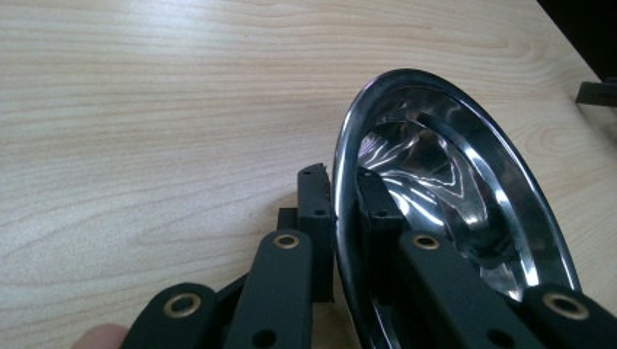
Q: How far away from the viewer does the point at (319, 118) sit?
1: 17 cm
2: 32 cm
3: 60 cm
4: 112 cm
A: 1
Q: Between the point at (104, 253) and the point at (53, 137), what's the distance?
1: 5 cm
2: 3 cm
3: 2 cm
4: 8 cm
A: 1
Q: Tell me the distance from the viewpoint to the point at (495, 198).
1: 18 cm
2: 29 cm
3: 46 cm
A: 1
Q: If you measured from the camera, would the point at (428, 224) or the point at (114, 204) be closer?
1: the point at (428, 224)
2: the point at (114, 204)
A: 2
